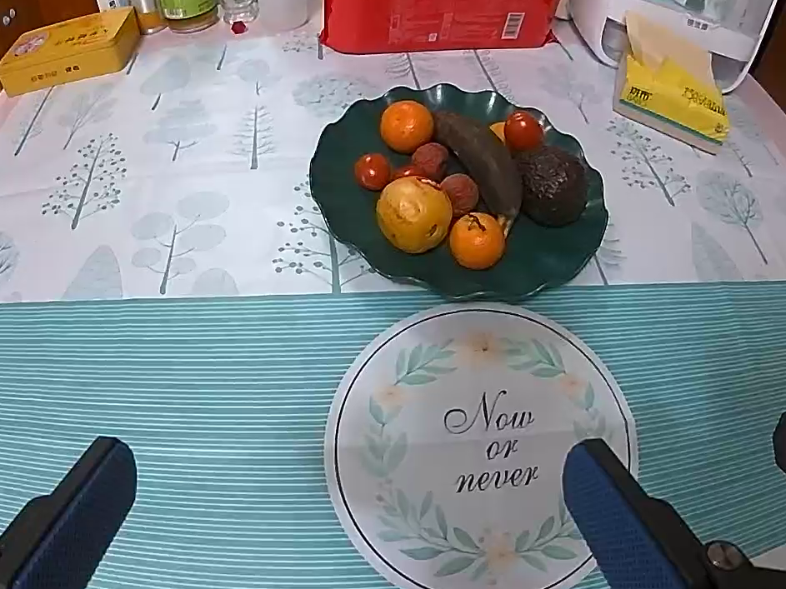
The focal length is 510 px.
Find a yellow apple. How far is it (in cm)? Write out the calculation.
Pixel: (414, 215)
Opposite edges: (378, 197), (449, 232)
Size in the image = sqrt((449 - 378)^2 + (232 - 197)^2) = 79 px
Real size ≈ 5.5 cm
Depth = focal length * real size / size in the image = 510 * 5.5 / 79 = 35.5 cm
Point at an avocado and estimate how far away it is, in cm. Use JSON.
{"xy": [552, 184], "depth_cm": 34.9}
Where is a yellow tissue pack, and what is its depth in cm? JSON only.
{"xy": [673, 97], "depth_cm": 43.5}
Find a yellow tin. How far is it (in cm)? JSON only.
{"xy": [68, 51], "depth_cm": 50.8}
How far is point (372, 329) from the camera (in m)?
0.344
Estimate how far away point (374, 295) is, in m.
0.359
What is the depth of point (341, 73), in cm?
51.7
